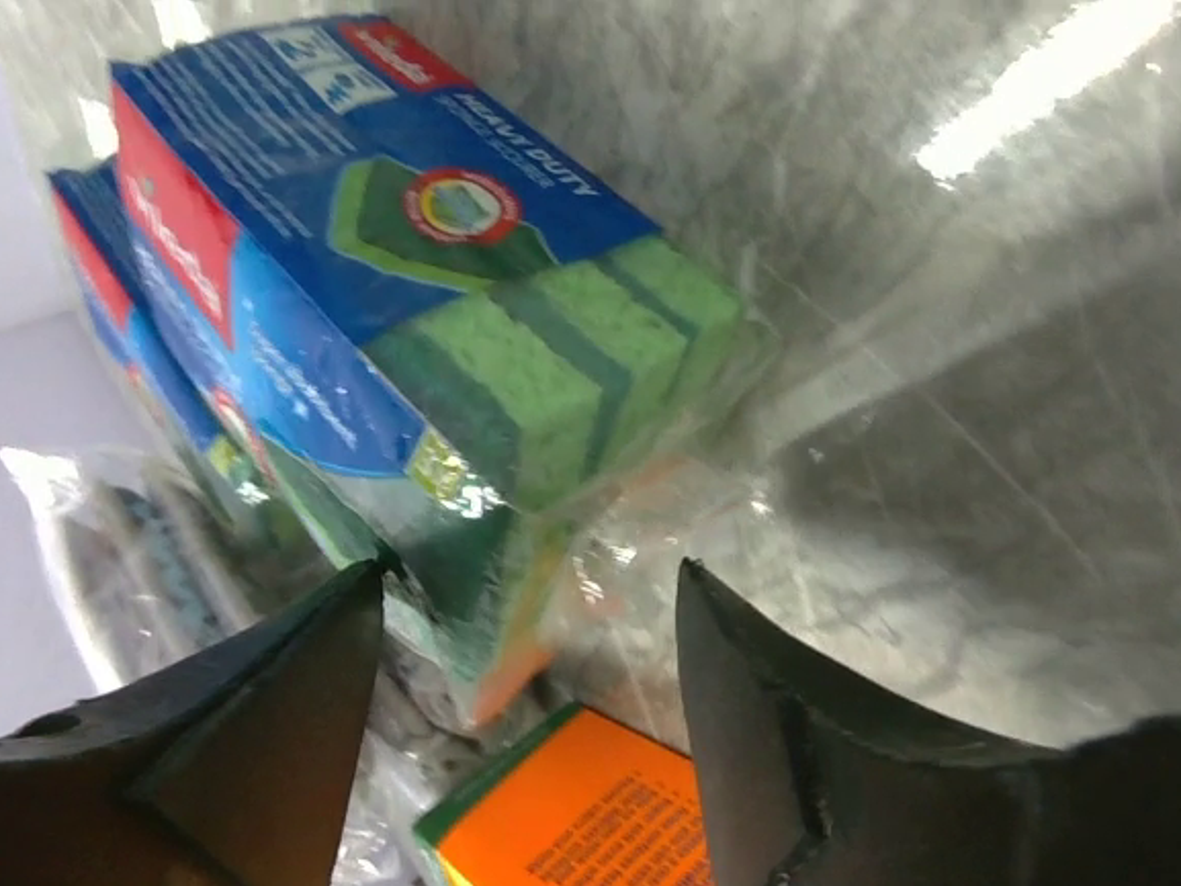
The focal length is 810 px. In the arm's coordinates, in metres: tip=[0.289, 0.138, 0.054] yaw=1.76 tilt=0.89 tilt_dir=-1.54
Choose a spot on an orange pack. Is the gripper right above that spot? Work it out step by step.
Orange pack: at (567, 852)
Where the gripper would land: (525, 584)
Error right in the image ≈ 0.013 m
Error up in the image ≈ -0.095 m
Image right, in the arm's axes = (cos(yaw), sin(yaw)) = (cos(1.76), sin(1.76)) = (-0.188, 0.982)
Image up, in the arm's axes = (-sin(yaw), cos(yaw)) = (-0.982, -0.188)
Move = error right · image right + error up · image up = 0.013 · (-0.188, 0.982) + (-0.095) · (-0.982, -0.188) = (0.091, 0.031) m
Goal = tip + move = (0.289, 0.138) + (0.091, 0.031) = (0.380, 0.169) m
Distance to move = √(0.091² + 0.031²) = 0.096 m
Lined up (within 0.02 m)? 0.096 ≥ 0.02, so no
